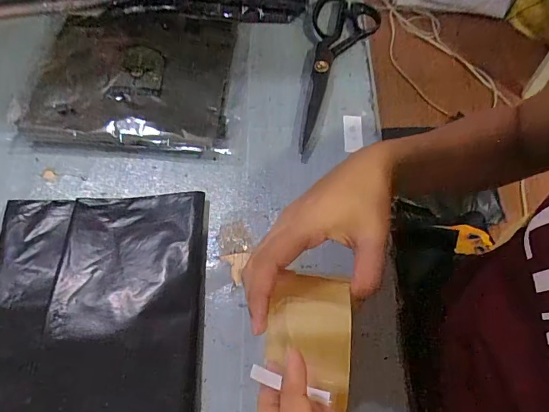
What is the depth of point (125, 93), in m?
0.466
